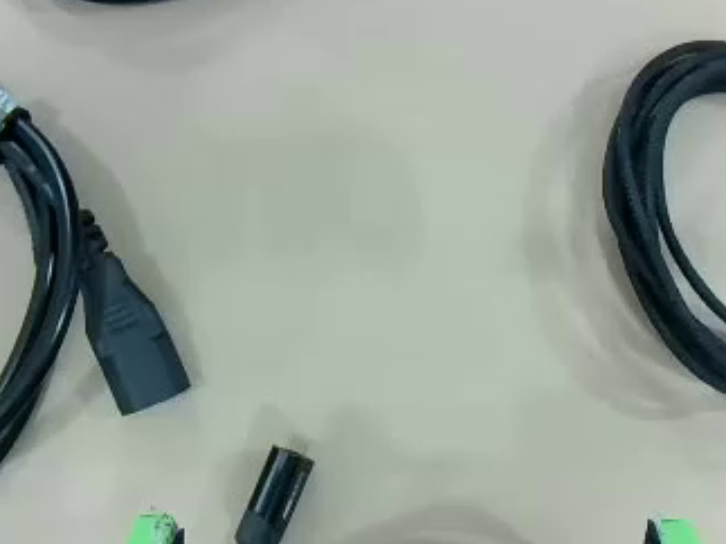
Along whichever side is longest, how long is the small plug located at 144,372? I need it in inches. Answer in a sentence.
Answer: The span of the small plug located at 144,372 along its longest direction is 2.2 inches.
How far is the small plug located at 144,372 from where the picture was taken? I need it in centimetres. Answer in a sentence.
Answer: The small plug located at 144,372 is at a depth of 23.3 centimetres.
